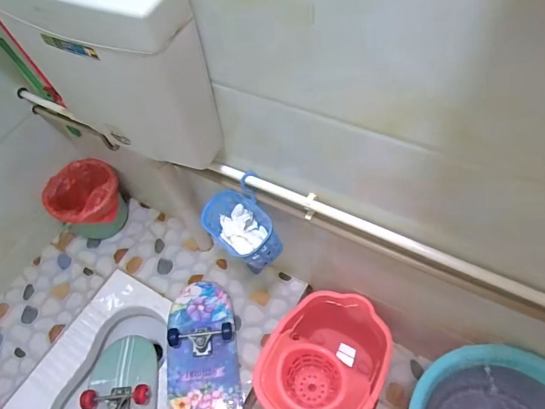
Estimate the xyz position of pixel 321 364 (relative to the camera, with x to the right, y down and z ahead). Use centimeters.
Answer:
(12.2, 40.6, 102.8)

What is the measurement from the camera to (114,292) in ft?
4.230

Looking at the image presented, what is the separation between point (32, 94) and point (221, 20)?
78.4 cm

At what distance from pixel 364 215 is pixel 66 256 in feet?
3.512

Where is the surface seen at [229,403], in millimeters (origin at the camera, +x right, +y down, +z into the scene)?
(-118, 534, 1074)

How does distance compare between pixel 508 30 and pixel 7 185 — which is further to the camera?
pixel 7 185

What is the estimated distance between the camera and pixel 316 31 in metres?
0.519

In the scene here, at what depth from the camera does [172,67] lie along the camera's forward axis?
560 millimetres

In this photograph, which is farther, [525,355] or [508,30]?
[525,355]

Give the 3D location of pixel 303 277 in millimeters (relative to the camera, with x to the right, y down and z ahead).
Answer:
(93, 226, 1252)

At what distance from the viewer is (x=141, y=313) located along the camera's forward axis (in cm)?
129.8

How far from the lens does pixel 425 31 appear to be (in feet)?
1.547

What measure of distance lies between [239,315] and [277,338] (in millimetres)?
215

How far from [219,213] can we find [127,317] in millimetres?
564

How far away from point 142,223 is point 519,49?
4.042 ft

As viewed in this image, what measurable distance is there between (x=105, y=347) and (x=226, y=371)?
0.410 m

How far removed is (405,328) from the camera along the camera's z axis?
3.919ft

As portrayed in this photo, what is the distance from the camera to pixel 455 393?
0.931m

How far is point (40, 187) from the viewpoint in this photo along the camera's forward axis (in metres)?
1.329

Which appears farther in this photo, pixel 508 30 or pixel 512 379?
pixel 512 379

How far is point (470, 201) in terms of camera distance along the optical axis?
0.663m

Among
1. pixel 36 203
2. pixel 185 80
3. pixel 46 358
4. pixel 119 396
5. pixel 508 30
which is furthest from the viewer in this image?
pixel 36 203

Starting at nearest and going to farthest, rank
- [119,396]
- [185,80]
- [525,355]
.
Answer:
1. [185,80]
2. [525,355]
3. [119,396]
